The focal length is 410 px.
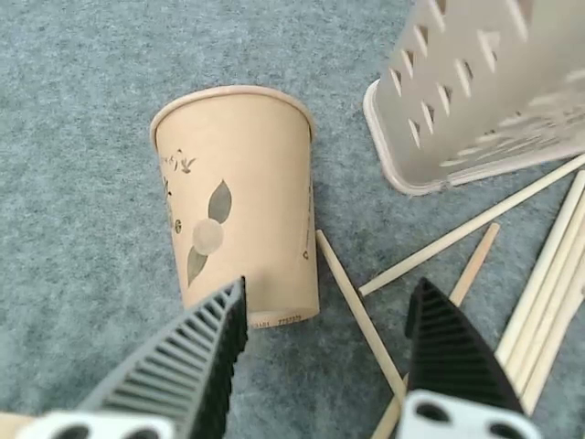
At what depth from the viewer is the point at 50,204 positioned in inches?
8.04

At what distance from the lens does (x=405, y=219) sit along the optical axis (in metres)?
0.210

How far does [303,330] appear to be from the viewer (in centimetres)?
19.0

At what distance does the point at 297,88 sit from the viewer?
230 millimetres

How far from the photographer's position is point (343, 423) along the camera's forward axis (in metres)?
0.181

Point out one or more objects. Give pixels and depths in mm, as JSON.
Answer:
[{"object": "cup", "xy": [239, 230], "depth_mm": 148}, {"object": "chopstick", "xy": [358, 310], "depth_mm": 184}]

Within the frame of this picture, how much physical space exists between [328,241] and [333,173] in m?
0.037

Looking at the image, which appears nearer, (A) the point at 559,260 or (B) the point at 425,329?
(B) the point at 425,329

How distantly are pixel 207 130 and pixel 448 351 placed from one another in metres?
0.110

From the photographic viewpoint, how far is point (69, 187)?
20.7cm

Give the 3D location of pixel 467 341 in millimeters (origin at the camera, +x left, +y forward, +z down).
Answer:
(-44, 100, 30)

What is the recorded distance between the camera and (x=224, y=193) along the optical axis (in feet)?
0.494

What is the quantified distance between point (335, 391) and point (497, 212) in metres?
0.115

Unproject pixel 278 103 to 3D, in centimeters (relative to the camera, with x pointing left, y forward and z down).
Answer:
(0.2, 16.4, -4.5)

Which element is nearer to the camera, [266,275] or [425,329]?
[425,329]

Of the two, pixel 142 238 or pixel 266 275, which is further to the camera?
pixel 142 238

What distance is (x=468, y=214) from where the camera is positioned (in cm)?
21.3

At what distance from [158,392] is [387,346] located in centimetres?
12.2
